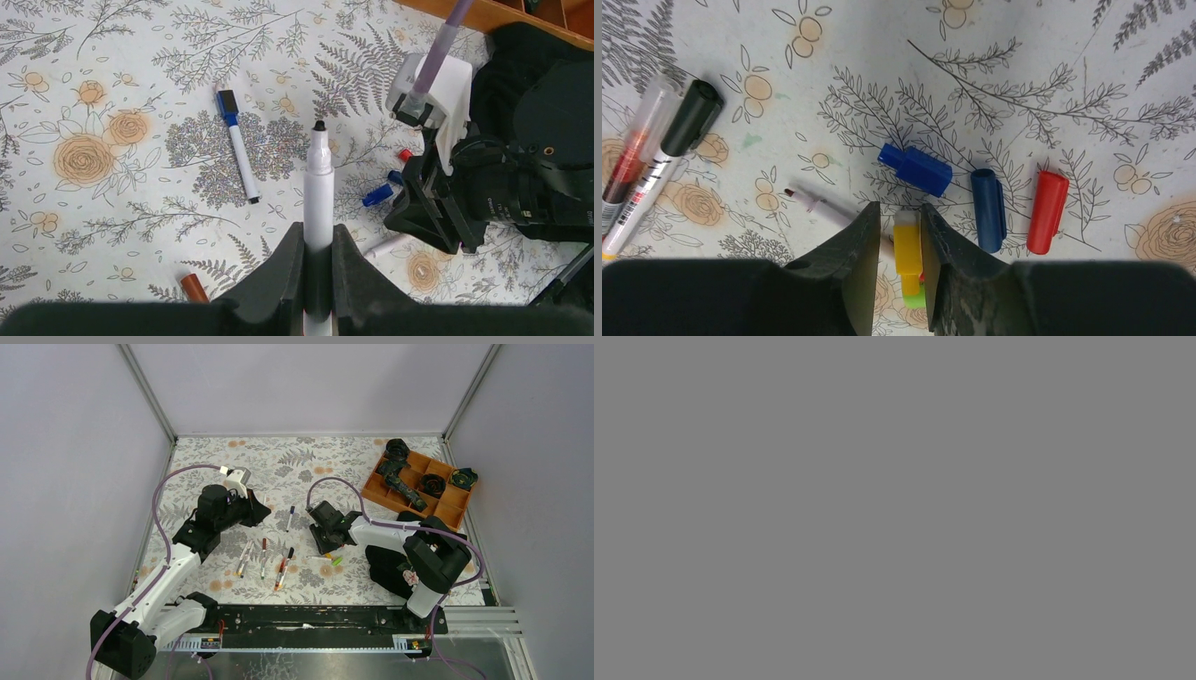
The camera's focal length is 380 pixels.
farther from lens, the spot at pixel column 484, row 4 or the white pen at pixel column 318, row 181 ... The spot at pixel column 484, row 4
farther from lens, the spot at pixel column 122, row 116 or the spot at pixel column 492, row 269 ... The spot at pixel column 492, row 269
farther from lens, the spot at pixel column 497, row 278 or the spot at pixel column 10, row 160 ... The spot at pixel column 497, row 278
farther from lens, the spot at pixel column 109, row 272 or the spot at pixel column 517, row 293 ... The spot at pixel column 517, row 293
